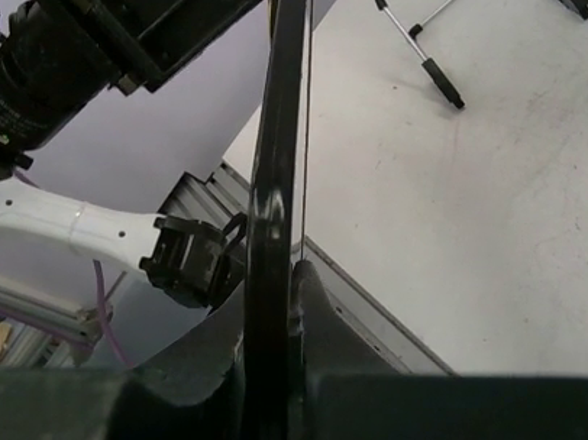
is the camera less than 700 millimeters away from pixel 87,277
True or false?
false
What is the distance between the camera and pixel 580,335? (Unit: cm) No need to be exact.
41 centimeters
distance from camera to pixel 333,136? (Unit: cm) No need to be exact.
73 centimeters
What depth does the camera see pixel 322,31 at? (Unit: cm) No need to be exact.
87 centimeters
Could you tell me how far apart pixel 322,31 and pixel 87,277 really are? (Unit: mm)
541 millimeters
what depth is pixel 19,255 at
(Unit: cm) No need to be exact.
86 centimeters
